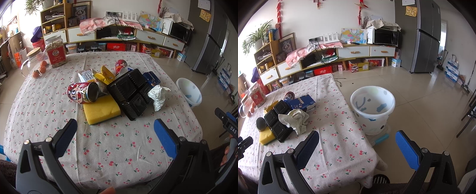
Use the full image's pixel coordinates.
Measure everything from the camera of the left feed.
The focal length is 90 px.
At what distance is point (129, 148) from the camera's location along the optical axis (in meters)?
0.186

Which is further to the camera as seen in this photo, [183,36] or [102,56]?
[183,36]

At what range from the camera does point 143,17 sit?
101.6 cm

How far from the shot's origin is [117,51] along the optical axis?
126.4cm

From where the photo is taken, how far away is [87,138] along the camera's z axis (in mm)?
195

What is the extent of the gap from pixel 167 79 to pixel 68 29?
1.235 meters

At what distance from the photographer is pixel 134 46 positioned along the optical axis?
1256mm

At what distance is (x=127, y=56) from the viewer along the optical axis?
1.560 ft

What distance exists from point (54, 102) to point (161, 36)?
1.508 m

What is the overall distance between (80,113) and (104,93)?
0.089m

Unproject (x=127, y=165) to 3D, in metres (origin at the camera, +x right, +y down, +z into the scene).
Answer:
(0.028, 0.160, 0.156)

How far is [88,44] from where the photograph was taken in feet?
3.657

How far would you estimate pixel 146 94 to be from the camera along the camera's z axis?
24.3cm

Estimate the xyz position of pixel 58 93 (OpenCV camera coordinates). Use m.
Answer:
(-0.194, 0.001, 0.274)

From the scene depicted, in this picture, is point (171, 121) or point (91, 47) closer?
point (171, 121)

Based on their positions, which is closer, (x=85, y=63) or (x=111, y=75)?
(x=111, y=75)

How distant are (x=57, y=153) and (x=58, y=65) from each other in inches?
17.54

